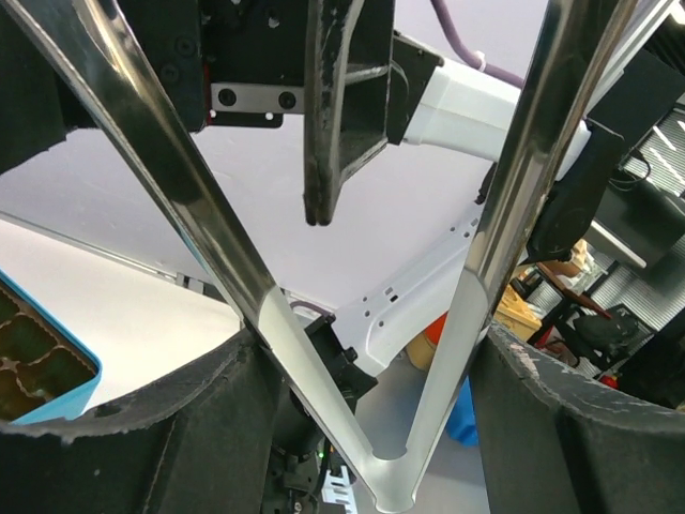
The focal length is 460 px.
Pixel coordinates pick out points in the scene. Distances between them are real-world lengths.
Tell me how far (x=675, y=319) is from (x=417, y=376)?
3532 millimetres

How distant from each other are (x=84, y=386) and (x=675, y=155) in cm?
490.9

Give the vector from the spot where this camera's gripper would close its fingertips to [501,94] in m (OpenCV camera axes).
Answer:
(0.099, -0.131, 0.160)

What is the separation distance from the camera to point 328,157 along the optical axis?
0.292 feet

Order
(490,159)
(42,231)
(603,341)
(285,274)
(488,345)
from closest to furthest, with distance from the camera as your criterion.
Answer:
(488,345) < (490,159) < (42,231) < (285,274) < (603,341)

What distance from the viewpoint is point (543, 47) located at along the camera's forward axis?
67mm

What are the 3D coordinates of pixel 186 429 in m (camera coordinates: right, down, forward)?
(-0.024, 0.027, 0.073)

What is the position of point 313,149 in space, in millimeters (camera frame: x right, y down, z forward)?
(-5, -20, 88)

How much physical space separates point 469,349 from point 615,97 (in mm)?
915

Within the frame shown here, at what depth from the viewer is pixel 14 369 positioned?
36.1cm

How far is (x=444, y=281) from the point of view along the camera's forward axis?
424 mm

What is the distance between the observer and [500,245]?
0.091 meters

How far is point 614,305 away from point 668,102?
11.537ft

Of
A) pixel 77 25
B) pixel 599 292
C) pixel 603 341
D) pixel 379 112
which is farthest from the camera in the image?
pixel 599 292

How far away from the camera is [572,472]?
63 millimetres

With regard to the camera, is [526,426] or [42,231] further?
[42,231]

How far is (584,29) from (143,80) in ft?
0.205

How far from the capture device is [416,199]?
2.424 feet

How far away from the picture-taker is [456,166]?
71.5 centimetres

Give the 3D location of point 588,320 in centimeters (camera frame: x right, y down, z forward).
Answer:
(177.8, 46.0, 319.6)

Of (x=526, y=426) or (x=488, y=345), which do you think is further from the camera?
(x=488, y=345)

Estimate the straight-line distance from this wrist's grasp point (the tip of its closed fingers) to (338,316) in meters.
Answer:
0.311

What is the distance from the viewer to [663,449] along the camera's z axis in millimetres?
43

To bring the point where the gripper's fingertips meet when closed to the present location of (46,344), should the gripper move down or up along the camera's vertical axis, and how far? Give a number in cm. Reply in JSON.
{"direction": "down", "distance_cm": 5.2}

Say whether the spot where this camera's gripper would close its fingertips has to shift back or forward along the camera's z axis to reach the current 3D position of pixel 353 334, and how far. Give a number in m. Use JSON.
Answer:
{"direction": "forward", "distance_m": 0.289}

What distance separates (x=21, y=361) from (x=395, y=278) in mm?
315

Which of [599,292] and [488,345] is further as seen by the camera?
[599,292]
